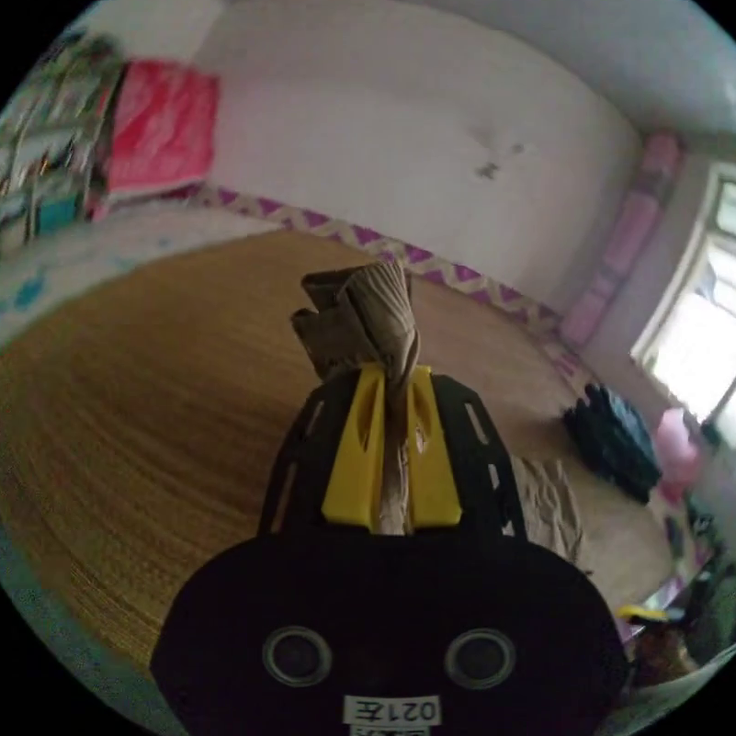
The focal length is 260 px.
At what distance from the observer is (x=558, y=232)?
155.8cm

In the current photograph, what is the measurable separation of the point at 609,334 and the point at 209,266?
8.496 ft

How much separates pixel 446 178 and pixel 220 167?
1755 mm

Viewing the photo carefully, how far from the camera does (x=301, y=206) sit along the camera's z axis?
168.0 centimetres

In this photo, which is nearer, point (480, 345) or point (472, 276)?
point (480, 345)

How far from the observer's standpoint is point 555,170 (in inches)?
50.55

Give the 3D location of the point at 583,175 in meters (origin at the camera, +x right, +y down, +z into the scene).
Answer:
(1.670, -1.564, 1.235)

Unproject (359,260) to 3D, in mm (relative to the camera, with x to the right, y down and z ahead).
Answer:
(-62, -661, 1523)

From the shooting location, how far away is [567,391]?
1045mm

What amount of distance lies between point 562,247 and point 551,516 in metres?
2.164

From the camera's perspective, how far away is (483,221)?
162.9 cm

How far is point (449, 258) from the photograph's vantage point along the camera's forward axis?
5.970ft

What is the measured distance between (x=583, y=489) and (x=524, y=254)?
6.117 ft

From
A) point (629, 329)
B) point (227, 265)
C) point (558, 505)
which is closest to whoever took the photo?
point (558, 505)

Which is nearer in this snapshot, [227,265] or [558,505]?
[558,505]

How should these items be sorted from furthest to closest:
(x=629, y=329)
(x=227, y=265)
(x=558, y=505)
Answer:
(x=629, y=329) → (x=227, y=265) → (x=558, y=505)

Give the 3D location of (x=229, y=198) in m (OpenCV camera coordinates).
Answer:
(-1.134, -1.301, 1.637)

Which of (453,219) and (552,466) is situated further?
(453,219)

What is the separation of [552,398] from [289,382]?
1032mm

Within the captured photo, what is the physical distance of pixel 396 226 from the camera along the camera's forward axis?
1727 mm

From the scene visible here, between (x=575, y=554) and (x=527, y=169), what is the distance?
2.259 metres

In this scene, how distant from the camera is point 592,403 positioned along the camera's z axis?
0.673m

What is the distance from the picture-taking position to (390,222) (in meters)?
1.717
